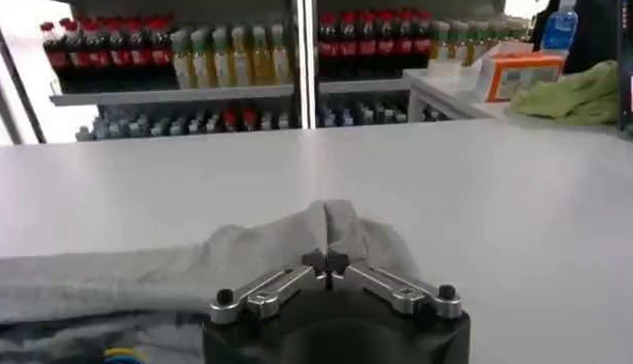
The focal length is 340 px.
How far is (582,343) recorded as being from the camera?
20.9 cm

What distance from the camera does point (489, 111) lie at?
2.251 ft

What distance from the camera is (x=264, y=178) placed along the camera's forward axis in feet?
1.389

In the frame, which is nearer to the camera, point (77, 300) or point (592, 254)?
point (77, 300)

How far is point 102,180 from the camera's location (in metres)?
0.428

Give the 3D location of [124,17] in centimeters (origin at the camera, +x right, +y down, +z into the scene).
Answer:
(-79.7, -68.1, 140.3)

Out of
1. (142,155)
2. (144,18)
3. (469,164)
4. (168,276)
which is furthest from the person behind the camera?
(144,18)

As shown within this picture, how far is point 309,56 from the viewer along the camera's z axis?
3.744 ft

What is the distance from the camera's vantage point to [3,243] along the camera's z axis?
1.024 feet

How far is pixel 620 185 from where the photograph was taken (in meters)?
0.392

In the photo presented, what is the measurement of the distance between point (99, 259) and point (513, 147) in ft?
1.781

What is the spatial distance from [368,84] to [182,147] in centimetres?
92.8

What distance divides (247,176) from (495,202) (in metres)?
0.290

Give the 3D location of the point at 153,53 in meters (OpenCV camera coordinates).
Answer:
(-0.587, -0.461, 1.215)

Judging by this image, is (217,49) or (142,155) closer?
(142,155)

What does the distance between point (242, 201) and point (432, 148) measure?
0.965ft

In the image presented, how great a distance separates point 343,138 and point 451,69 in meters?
0.650

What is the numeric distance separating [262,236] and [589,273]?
26.9 cm

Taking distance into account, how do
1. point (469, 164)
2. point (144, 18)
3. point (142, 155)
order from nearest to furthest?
1. point (469, 164)
2. point (142, 155)
3. point (144, 18)

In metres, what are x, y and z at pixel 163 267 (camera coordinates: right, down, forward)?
(-0.127, 0.071, 0.277)

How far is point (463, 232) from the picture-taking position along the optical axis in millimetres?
315

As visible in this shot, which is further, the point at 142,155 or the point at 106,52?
the point at 106,52

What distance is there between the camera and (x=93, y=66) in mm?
1211
